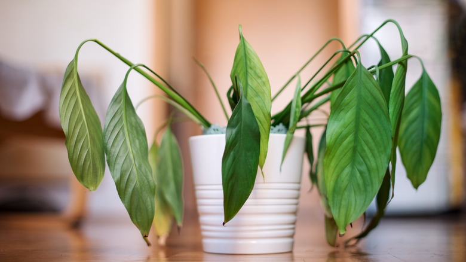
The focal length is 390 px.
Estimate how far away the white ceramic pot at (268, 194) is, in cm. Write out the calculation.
Endpoints: (224, 134), (224, 254)
Real size ≈ 18.8 cm
Size in the image = 254 - 134 = 120 px
Depth = focal length * real size / size in the image = 390 * 18.8 / 120 = 61.1 cm
